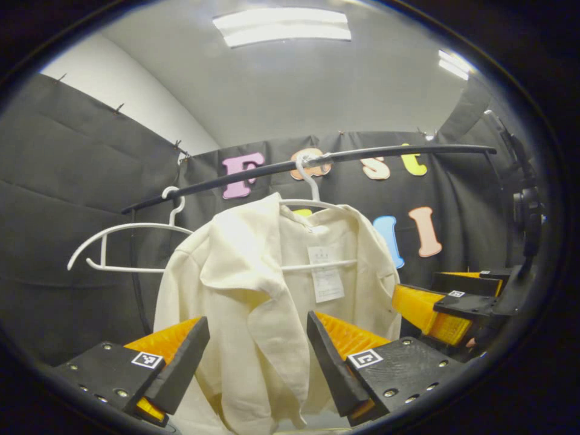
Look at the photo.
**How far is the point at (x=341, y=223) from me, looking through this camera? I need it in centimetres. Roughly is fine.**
32

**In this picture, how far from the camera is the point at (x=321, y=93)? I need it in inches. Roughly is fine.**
66

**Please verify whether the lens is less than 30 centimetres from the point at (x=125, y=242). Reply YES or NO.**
NO

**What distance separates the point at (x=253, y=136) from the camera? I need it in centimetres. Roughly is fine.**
226

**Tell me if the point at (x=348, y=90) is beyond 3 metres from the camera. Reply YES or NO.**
NO

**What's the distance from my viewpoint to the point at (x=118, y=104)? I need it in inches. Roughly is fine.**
27

